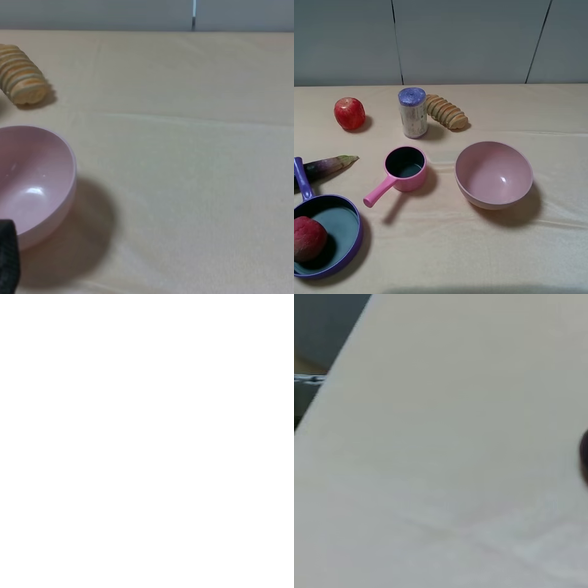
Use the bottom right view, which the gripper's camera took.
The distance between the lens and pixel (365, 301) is 1.023 meters.
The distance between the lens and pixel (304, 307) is 1.111 meters.
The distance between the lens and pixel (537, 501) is 0.393 meters.
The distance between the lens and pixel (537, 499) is 0.393 meters.
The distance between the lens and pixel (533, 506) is 0.391 meters.
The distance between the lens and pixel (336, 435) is 0.411 meters.
